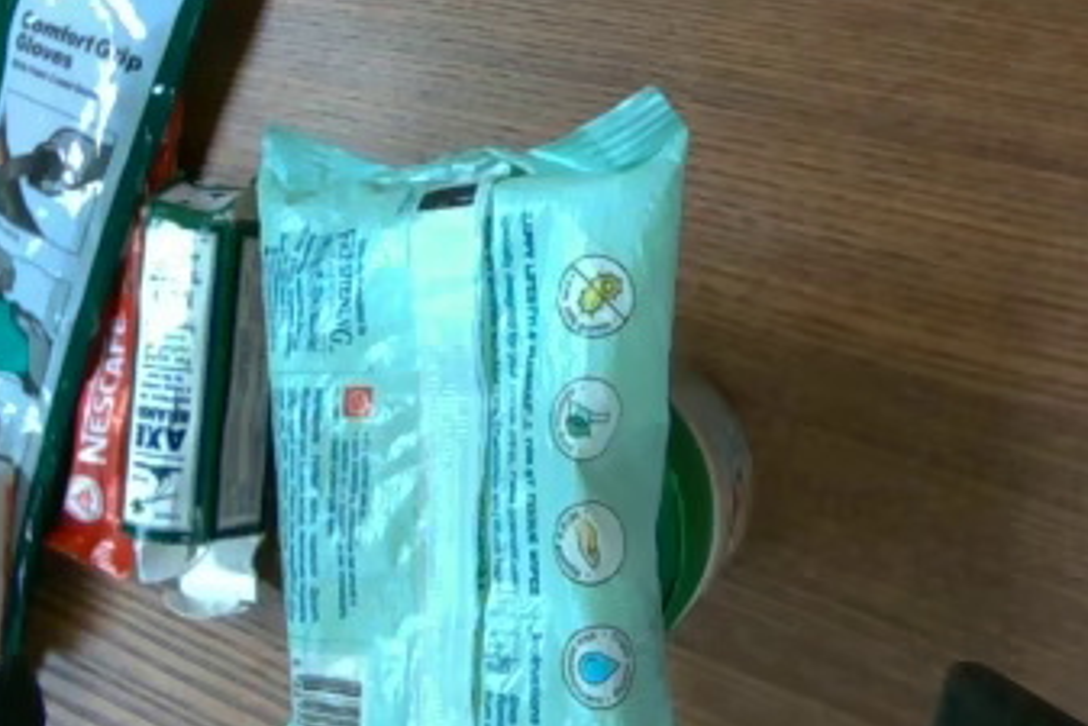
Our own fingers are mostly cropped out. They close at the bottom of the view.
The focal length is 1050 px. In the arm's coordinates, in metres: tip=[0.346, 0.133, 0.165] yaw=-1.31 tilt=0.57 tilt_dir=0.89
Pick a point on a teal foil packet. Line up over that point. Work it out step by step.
Teal foil packet: at (479, 495)
Going straight down, the gripper lands at: (650, 565)
Offset right in the picture ≈ -0.026 m
Offset up in the picture ≈ 0.010 m
Picture right, in the arm's axes = (cos(yaw), sin(yaw)) = (cos(-1.31), sin(-1.31)) = (0.258, -0.966)
Picture up, in the arm's axes = (-sin(yaw), cos(yaw)) = (0.966, 0.258)
Move = offset right × picture right + offset up × picture up = -0.026 × (0.258, -0.966) + 0.010 × (0.966, 0.258) = (0.003, 0.028) m
Goal = tip + move = (0.346, 0.133) + (0.003, 0.028) = (0.349, 0.161) m
Distance to move = √(0.003² + 0.028²) = 0.028 m
Lined up to begin with (within 0.02 m)? 0.028 ≥ 0.02, so no
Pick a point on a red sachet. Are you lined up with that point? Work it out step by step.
Red sachet: at (114, 427)
Going straight down, the gripper lands at: (650, 565)
Offset right in the picture ≈ -0.182 m
Offset up in the picture ≈ 0.010 m
Picture right, in the arm's axes = (cos(yaw), sin(yaw)) = (cos(-1.31), sin(-1.31)) = (0.258, -0.966)
Picture up, in the arm's axes = (-sin(yaw), cos(yaw)) = (0.966, 0.258)
Move = offset right × picture right + offset up × picture up = -0.182 × (0.258, -0.966) + 0.010 × (0.966, 0.258) = (-0.037, 0.178) m
Goal = tip + move = (0.346, 0.133) + (-0.037, 0.178) = (0.309, 0.311) m
Distance to move = √((-0.037)² + 0.178²) = 0.182 m
Lined up (within 0.02 m)? 0.182 ≥ 0.02, so no
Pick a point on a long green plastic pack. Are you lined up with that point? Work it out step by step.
Long green plastic pack: at (14, 175)
Going straight down, the gripper lands at: (650, 565)
Offset right in the picture ≈ -0.218 m
Offset up in the picture ≈ 0.087 m
Picture right, in the arm's axes = (cos(yaw), sin(yaw)) = (cos(-1.31), sin(-1.31)) = (0.258, -0.966)
Picture up, in the arm's axes = (-sin(yaw), cos(yaw)) = (0.966, 0.258)
Move = offset right × picture right + offset up × picture up = -0.218 × (0.258, -0.966) + 0.087 × (0.966, 0.258) = (0.028, 0.233) m
Goal = tip + move = (0.346, 0.133) + (0.028, 0.233) = (0.374, 0.366) m
Distance to move = √(0.028² + 0.233²) = 0.235 m
Lined up (within 0.02 m)? 0.235 ≥ 0.02, so no
